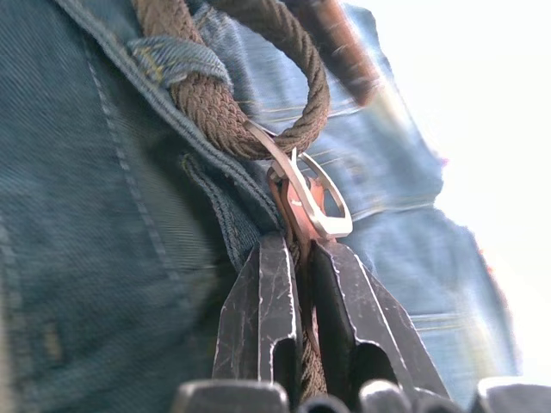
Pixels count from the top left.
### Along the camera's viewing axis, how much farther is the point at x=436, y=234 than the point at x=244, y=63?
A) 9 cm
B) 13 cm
B

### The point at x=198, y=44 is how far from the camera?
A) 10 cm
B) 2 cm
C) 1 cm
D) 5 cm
A

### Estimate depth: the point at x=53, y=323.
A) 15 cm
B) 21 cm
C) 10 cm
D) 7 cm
D

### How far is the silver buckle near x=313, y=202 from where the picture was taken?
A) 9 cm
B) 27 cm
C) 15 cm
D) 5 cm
A

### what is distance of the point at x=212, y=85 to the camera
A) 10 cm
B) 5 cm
A

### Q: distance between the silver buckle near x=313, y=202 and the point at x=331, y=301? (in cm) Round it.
3 cm.

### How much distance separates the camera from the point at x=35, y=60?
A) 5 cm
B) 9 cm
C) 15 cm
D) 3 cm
B

